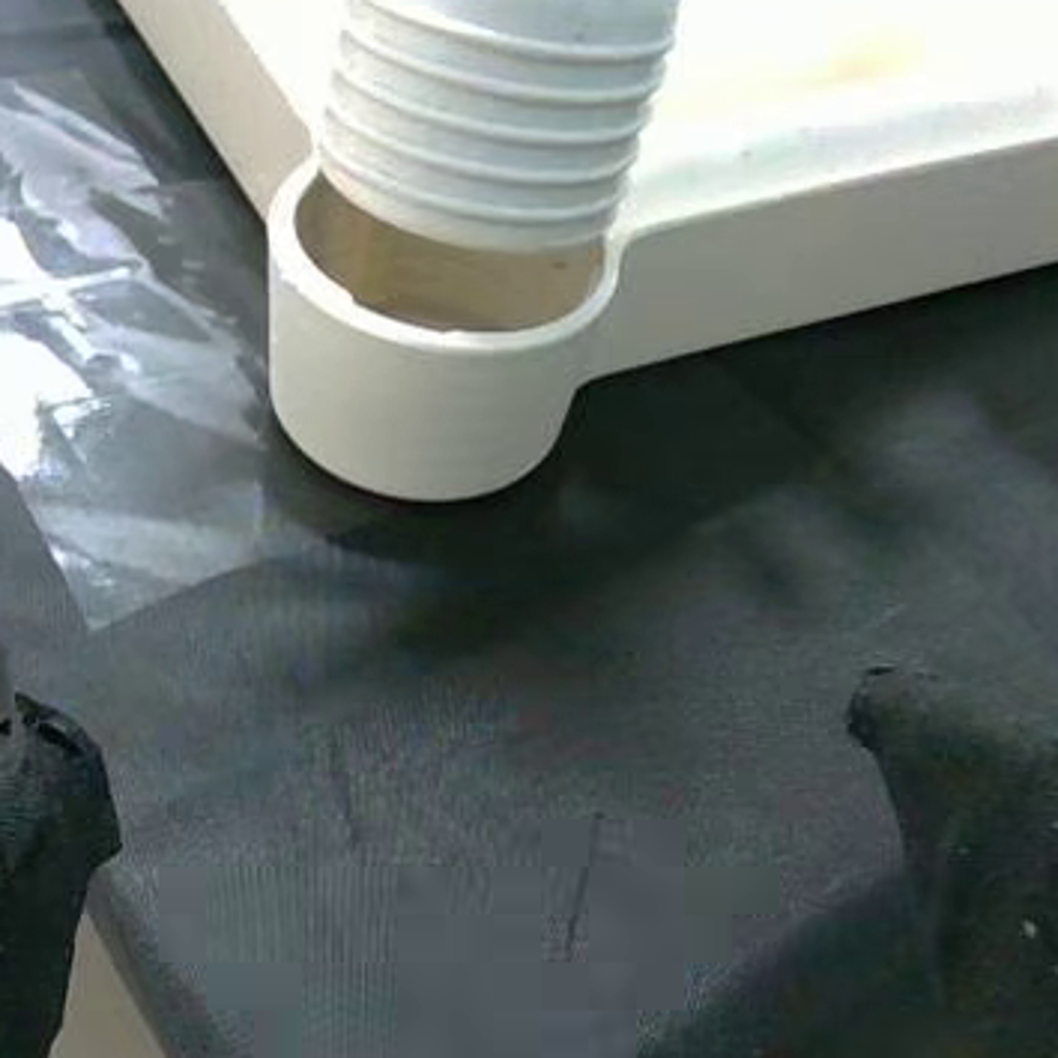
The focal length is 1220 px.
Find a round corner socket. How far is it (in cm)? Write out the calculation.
Position in the image: (428, 360)
Opposite edges: (269, 307), (575, 389)
Size in pixels = sqrt((575 - 269)^2 + (389 - 307)^2) = 317 px
True size ≈ 5.5 cm
Distance from the camera = focal length * true size / size in pixels = 1220 * 5.5 / 317 = 21.2 cm
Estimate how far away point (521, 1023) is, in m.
0.175
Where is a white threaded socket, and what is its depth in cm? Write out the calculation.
Position in the image: (506, 31)
Opposite edges: (344, 30), (648, 96)
Size in pixels = sqrt((648 - 344)^2 + (96 - 30)^2) = 311 px
True size ≈ 4.6 cm
Distance from the camera = focal length * true size / size in pixels = 1220 * 4.6 / 311 = 18.0 cm
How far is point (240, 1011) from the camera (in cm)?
17.2
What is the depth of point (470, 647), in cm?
21.4
